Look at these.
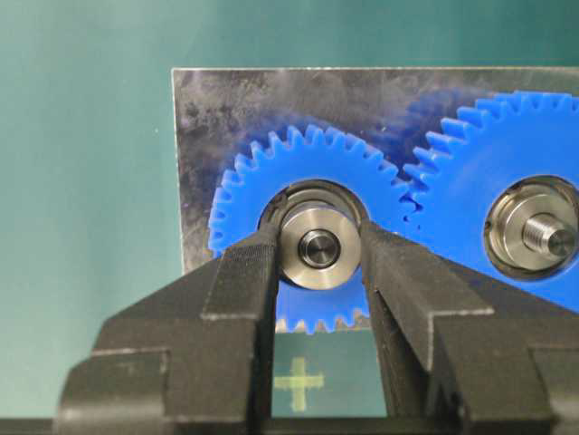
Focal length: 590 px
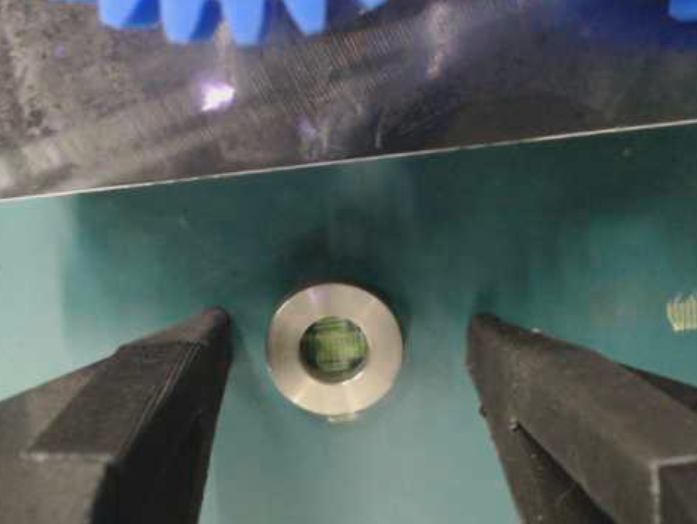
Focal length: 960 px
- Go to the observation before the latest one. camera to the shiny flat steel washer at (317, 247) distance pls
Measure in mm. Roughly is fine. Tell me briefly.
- Maybe 160mm.
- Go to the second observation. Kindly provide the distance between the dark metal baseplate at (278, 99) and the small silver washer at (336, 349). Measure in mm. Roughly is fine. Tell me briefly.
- Close to 51mm.
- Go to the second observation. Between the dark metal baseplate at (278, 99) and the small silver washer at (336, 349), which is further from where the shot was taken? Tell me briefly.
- The small silver washer is further away.
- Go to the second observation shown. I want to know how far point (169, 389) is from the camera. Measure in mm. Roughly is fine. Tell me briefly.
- It's roughly 109mm from the lens.
